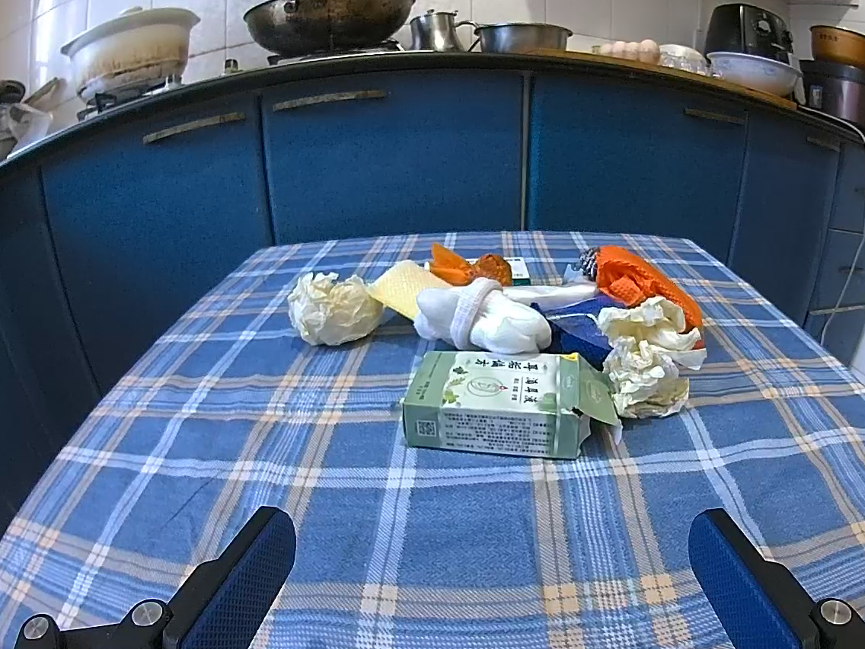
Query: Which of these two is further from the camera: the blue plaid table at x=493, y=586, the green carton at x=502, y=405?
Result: the green carton
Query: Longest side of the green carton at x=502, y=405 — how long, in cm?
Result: 10.3cm
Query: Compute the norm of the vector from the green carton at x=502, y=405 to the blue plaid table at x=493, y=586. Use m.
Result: 0.085m
